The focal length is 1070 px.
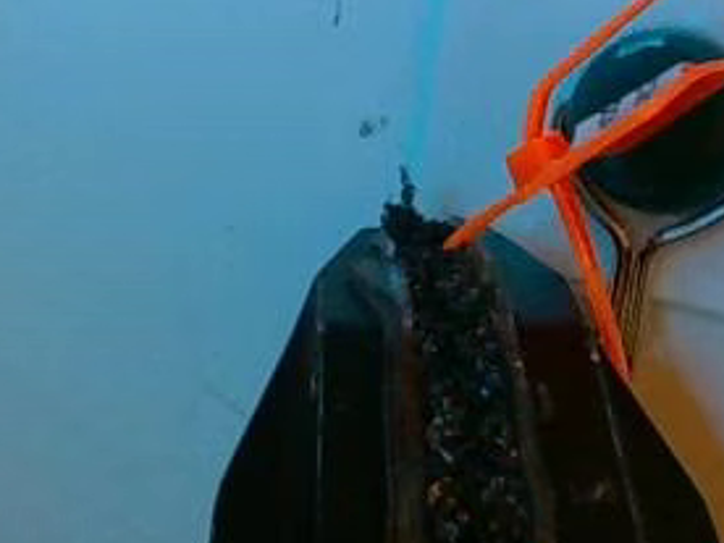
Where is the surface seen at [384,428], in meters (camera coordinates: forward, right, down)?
(0.076, 0.001, 0.011)

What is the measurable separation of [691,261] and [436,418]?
38 mm

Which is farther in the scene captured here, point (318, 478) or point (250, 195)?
point (250, 195)

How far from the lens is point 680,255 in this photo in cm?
10.4

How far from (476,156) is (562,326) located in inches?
1.11

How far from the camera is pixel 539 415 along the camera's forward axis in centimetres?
7.8

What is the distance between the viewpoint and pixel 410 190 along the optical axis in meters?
0.113

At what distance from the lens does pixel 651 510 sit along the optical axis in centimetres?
7.6

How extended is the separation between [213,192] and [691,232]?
53mm

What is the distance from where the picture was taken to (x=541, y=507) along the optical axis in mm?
73

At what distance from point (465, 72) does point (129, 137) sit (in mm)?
43

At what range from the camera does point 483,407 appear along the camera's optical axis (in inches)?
3.08

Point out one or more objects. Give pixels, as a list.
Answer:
- orange tie (612, 129)

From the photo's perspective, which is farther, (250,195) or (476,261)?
(250,195)

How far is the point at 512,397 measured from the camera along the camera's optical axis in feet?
0.259

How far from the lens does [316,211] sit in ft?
0.389

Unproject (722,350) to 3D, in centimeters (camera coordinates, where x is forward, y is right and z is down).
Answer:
(10.4, 3.4, 0.7)
